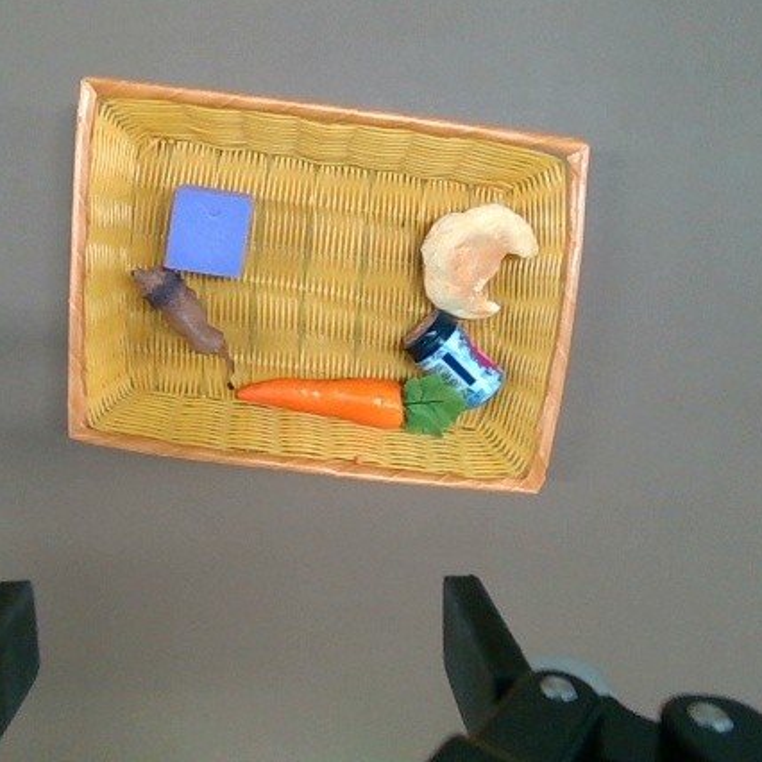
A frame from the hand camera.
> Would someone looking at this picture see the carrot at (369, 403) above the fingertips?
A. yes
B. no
A
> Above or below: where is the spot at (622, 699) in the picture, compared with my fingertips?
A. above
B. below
B
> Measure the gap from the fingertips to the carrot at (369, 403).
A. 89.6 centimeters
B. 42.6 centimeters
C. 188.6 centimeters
B
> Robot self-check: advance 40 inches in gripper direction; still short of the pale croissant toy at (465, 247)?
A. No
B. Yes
A
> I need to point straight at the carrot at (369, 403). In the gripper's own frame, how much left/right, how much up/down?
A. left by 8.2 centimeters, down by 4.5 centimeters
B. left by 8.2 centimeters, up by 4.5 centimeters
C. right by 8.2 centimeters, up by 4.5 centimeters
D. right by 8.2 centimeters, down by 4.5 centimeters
D
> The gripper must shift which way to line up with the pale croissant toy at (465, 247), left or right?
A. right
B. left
A
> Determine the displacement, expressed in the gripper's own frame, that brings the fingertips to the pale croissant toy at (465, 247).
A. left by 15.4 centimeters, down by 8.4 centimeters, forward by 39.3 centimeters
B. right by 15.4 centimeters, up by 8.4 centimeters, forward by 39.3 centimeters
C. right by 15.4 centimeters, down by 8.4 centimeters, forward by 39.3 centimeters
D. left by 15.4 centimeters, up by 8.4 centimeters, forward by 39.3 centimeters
B
